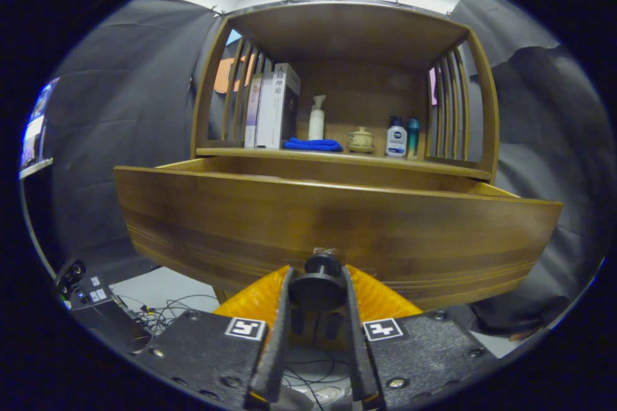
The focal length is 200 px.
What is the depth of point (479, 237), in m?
0.131
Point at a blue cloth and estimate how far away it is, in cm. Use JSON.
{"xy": [323, 144], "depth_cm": 49.8}
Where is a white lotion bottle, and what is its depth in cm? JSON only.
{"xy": [318, 113], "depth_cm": 57.6}
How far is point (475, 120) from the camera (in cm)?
72.0
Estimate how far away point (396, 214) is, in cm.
13.2
